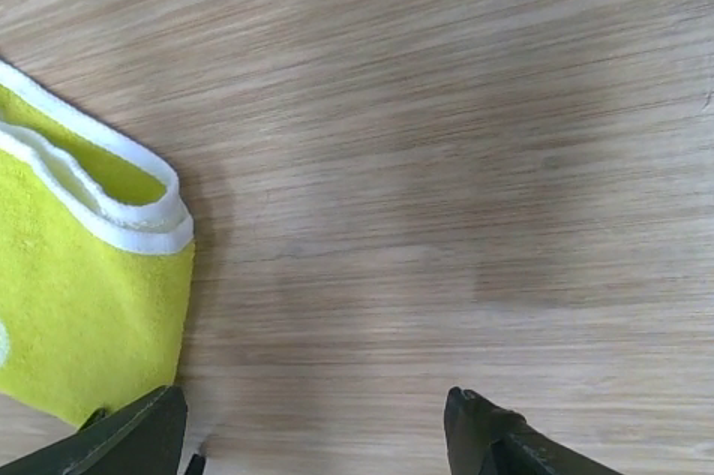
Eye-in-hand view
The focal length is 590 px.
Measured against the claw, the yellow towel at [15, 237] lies left.
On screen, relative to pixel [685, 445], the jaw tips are higher.
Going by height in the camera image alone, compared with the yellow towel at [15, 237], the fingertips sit lower.
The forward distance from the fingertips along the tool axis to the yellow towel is 8cm.
